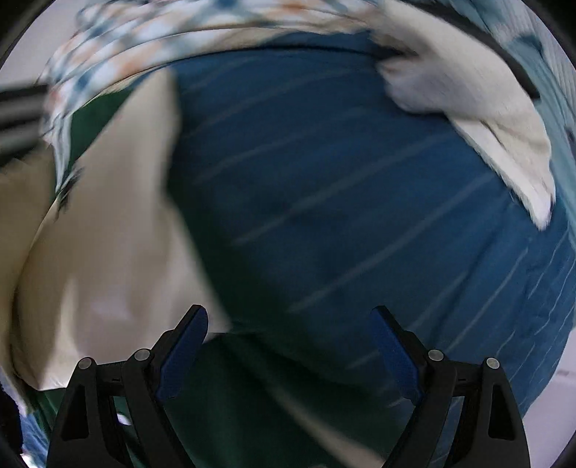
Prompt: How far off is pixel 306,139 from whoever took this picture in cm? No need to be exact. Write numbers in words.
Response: eighteen centimetres

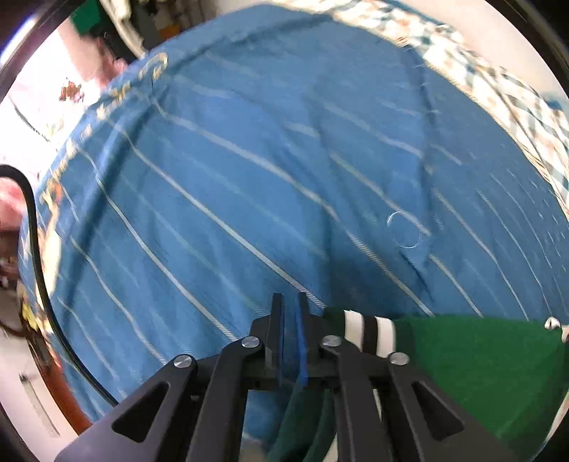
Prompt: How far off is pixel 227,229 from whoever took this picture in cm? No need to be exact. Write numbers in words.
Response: seventeen centimetres

